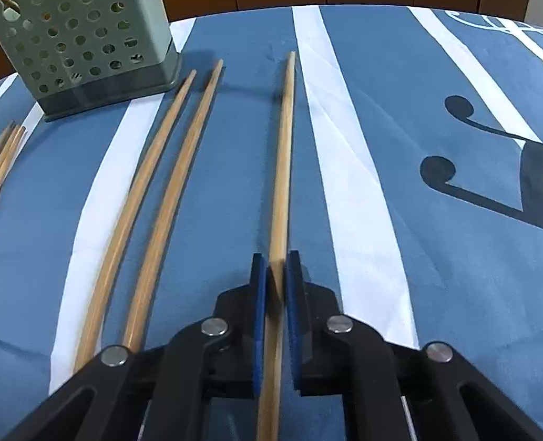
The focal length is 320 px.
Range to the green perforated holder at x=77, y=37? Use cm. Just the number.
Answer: 16.6
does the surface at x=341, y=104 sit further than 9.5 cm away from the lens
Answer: Yep.
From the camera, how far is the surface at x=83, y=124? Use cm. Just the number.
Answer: 20.9
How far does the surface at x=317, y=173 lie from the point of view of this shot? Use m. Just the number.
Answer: 0.160
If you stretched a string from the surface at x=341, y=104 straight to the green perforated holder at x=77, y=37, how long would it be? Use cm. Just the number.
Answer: 18.7
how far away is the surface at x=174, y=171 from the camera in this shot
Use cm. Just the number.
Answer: 16.4
